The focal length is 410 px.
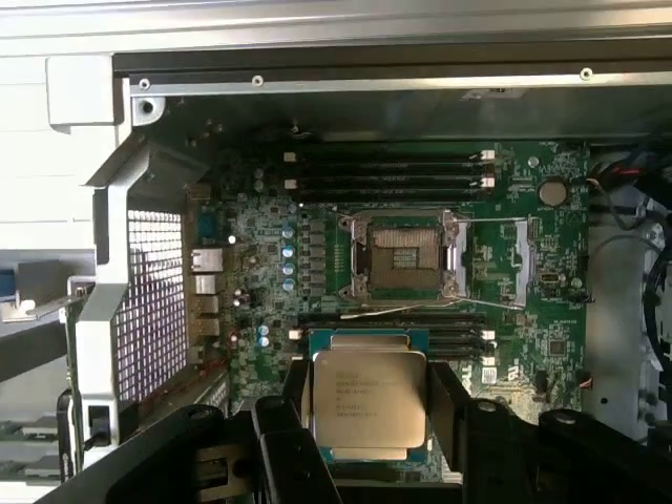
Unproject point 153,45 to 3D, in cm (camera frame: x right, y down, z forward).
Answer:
(-7.9, -9.2, 17.8)

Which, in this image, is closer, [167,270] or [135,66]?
[135,66]

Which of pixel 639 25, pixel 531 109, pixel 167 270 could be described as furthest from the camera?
pixel 167 270

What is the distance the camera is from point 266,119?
269 millimetres

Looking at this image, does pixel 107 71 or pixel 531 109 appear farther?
pixel 531 109

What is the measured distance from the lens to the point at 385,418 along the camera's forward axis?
141 millimetres

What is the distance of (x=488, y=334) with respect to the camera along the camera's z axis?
1.075 feet

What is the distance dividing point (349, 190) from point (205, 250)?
121 millimetres

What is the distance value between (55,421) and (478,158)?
417 millimetres

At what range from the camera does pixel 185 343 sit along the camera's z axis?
301 millimetres

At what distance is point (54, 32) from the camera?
0.179 meters

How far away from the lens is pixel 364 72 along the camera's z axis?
0.177 metres

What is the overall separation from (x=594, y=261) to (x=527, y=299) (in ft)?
0.209

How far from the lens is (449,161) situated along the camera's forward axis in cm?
32.6

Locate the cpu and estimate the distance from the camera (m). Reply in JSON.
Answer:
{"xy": [370, 403], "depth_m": 0.141}

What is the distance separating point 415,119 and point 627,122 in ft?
0.461

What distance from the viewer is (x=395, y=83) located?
0.579ft

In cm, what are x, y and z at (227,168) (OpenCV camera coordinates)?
(-8.8, -7.2, 33.7)
